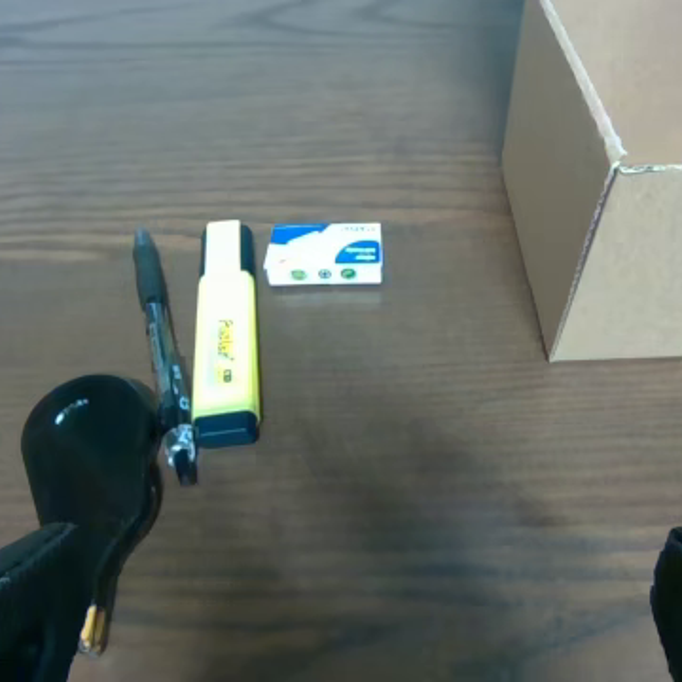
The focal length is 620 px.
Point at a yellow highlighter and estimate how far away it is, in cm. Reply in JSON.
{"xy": [224, 347], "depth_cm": 24.8}
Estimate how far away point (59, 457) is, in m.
0.217
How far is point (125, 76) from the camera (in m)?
0.412
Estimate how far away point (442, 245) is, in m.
0.302
